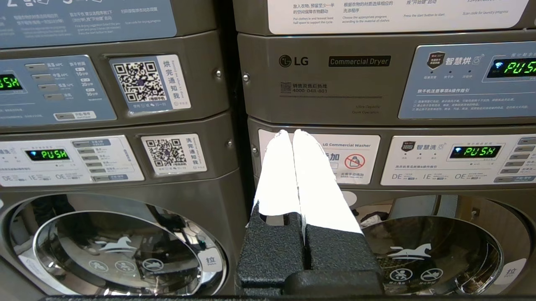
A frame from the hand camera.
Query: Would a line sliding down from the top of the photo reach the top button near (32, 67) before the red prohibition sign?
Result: yes
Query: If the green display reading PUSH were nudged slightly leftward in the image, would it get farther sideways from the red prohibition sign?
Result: yes
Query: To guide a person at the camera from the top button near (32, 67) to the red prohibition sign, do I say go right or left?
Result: right
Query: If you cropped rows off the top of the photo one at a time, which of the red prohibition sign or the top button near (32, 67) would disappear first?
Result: the top button
